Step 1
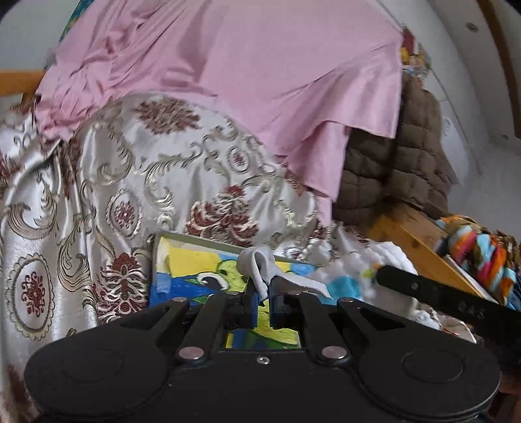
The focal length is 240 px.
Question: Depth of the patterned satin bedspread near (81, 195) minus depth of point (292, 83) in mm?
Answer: -583 mm

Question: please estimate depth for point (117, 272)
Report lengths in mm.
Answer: 267 mm

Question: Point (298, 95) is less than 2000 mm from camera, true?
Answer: yes

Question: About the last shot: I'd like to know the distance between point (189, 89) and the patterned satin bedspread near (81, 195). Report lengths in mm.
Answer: 493 mm

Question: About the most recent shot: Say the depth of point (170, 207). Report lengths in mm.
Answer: 402 mm

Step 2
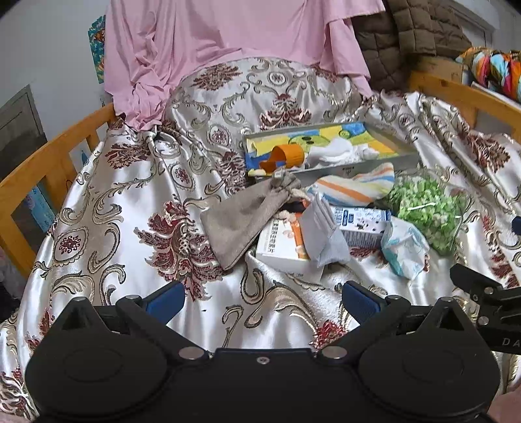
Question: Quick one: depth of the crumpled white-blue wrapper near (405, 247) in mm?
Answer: 262 mm

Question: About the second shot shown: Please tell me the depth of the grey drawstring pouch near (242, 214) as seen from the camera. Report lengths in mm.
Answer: 305 mm

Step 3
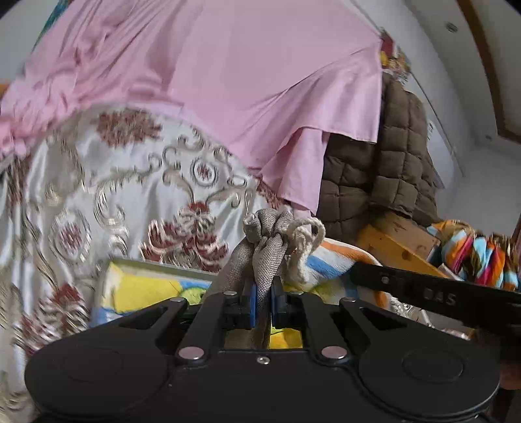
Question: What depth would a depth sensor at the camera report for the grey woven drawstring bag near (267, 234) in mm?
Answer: 159 mm

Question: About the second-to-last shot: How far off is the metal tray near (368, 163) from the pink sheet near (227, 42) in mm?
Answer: 847 mm

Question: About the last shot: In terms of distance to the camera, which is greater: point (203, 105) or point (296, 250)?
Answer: point (203, 105)

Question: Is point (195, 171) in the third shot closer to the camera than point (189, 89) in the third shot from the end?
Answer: yes

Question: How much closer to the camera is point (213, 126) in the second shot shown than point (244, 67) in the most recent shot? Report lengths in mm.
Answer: 174 mm

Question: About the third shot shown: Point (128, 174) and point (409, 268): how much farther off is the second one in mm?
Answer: 214 mm

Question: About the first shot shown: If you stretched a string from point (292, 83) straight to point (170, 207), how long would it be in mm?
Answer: 763 mm

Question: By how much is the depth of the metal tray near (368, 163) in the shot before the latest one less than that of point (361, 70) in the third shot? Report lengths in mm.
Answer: 292 mm

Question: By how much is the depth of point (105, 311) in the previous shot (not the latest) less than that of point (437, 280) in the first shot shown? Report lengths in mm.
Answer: 462 mm

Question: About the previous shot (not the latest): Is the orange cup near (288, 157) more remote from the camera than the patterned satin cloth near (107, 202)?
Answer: yes

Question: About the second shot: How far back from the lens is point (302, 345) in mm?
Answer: 182 mm

